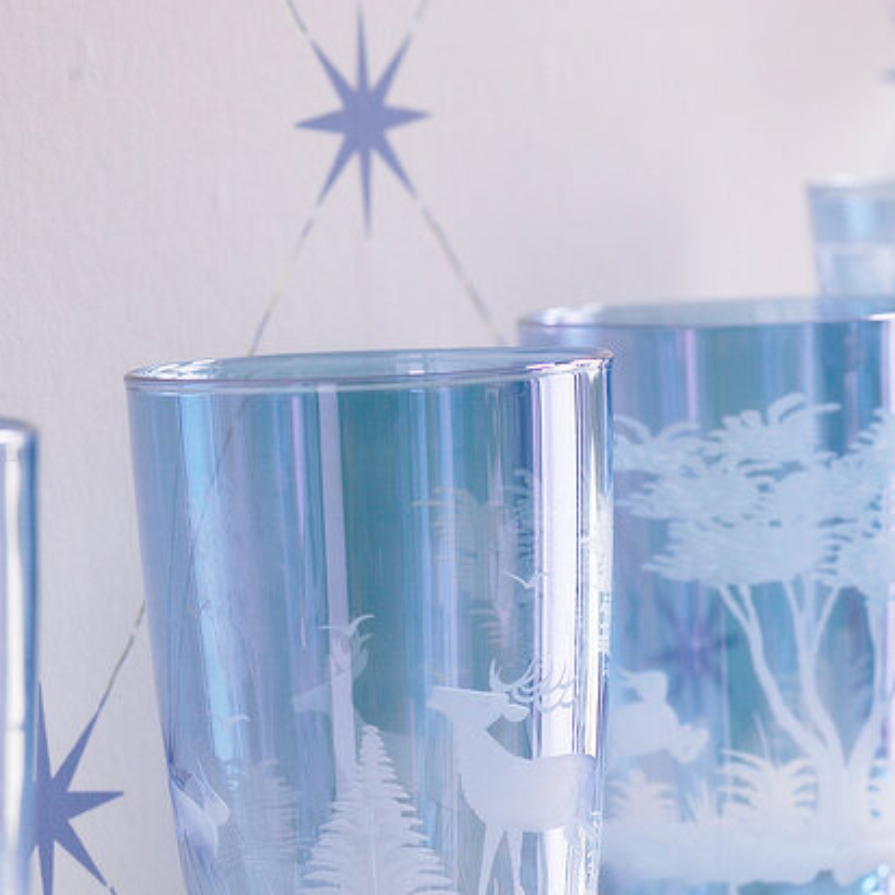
Prompt: The glass rim at (360, 369) length in cm?
Response: 7.8 cm

